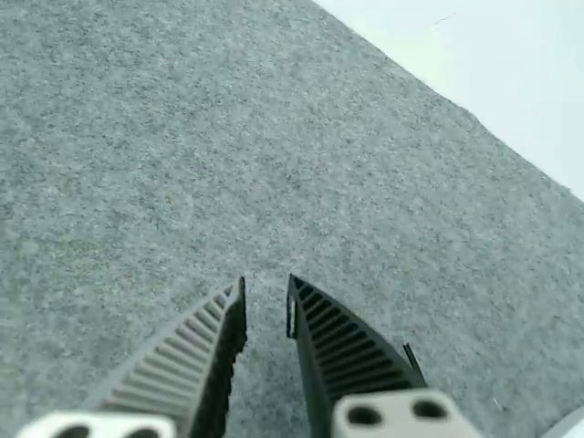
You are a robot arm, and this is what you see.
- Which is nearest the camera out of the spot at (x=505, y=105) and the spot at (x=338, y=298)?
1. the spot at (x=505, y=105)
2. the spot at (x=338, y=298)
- 2
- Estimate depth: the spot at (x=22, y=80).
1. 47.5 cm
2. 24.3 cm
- 2
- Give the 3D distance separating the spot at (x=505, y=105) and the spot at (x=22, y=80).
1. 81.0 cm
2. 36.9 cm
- 2
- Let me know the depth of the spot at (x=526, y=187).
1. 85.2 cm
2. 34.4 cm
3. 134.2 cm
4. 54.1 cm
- 2
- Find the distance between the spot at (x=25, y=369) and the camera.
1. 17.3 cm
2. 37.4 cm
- 1
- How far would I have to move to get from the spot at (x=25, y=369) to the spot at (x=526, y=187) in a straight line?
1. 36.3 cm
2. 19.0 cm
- 1
